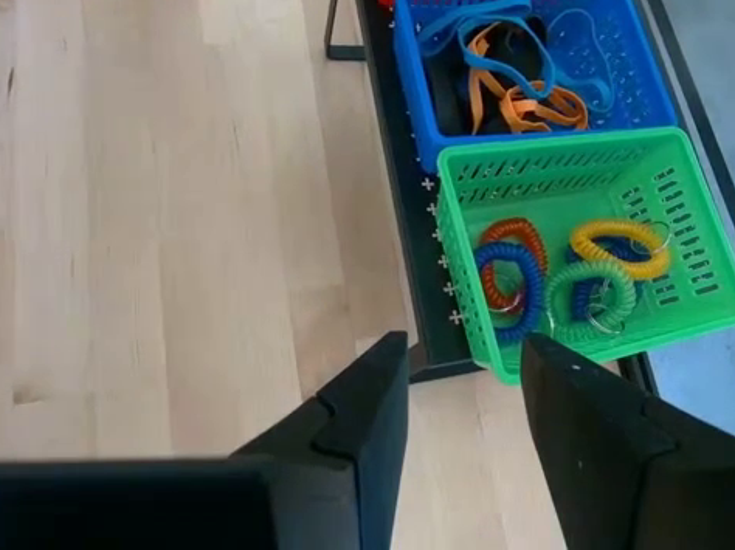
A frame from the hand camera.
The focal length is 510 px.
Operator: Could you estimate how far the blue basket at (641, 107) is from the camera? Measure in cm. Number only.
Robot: 30
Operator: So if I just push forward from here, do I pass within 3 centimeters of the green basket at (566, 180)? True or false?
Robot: False.
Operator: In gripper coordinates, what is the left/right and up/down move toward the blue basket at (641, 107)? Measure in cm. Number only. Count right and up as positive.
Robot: [+12, +4]
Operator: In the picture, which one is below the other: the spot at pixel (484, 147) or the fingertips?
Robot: The fingertips.
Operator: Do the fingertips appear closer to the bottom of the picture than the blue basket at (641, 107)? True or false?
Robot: True.
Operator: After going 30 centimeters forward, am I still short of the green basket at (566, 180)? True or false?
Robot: False.
